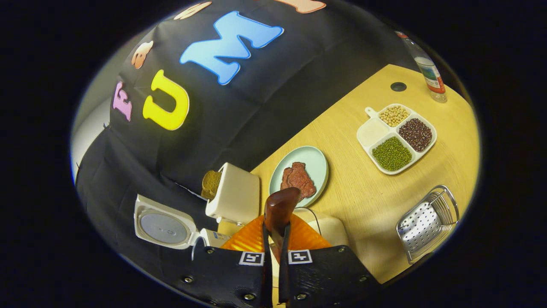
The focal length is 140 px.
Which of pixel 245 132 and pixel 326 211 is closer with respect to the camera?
pixel 326 211

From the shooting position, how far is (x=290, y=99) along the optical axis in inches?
18.36

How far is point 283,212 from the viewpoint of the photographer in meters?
0.098

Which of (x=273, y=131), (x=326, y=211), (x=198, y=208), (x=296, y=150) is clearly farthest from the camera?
(x=198, y=208)

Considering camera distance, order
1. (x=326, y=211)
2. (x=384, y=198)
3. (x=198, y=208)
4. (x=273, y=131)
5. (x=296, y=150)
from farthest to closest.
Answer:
(x=198, y=208), (x=273, y=131), (x=296, y=150), (x=326, y=211), (x=384, y=198)

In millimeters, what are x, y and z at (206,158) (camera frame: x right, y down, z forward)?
(-338, 8, 626)

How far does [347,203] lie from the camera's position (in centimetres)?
24.3

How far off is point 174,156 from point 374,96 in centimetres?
92.1

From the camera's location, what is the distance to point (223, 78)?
431mm

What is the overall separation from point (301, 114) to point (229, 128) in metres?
0.309

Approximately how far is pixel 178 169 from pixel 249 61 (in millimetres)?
716

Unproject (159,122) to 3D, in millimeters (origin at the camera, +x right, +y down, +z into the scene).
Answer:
(-567, -191, 477)

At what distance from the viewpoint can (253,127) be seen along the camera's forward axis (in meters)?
0.554

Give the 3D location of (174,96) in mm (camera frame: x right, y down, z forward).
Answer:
(-457, -311, 439)

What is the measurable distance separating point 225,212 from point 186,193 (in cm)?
58.5

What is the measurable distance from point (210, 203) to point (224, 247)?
0.370m

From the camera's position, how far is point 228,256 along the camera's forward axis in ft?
0.198

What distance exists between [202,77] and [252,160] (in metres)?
0.497

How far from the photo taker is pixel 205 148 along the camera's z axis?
599mm

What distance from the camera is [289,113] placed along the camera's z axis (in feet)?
1.651

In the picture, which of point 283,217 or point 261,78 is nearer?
point 283,217

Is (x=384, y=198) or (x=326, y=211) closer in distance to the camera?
(x=384, y=198)

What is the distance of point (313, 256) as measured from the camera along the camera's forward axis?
0.061 metres
